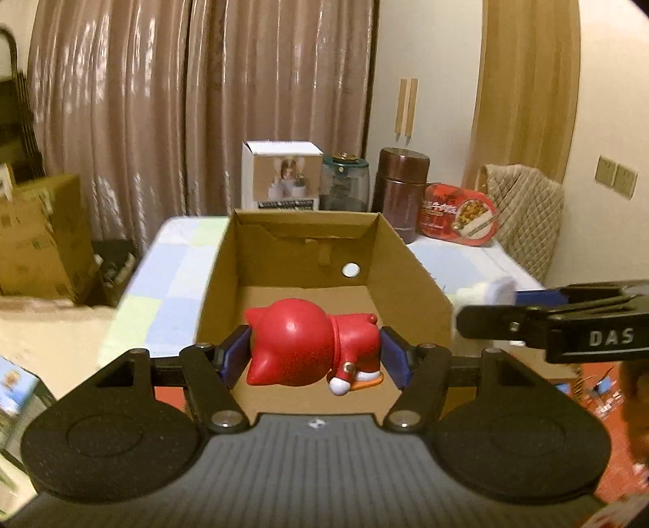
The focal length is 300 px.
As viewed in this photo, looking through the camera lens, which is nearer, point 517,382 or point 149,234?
point 517,382

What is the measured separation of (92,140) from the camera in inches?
45.10

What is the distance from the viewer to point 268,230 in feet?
1.388

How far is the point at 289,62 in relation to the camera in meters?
1.203

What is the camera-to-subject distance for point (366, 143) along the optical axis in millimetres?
1448

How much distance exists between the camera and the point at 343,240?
44.3cm

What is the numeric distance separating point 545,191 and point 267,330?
39.50 inches

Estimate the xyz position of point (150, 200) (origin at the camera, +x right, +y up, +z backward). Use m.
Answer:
(-0.867, 0.298, -1.399)

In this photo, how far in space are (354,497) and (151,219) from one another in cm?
168.4

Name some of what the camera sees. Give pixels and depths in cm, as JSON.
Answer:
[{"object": "quilted chair cover", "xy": [523, 219], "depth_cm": 76.9}]

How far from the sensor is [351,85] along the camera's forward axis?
1328 millimetres

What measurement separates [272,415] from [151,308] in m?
0.409

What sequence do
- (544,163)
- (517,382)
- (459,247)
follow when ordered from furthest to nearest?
(544,163), (459,247), (517,382)

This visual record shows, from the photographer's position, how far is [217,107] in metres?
1.239

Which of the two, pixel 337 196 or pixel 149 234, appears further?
pixel 149 234

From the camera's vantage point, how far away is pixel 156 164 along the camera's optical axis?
131.2 centimetres

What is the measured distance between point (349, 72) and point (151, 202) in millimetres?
1210

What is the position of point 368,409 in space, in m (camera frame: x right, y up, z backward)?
(0.056, -0.162, -0.294)
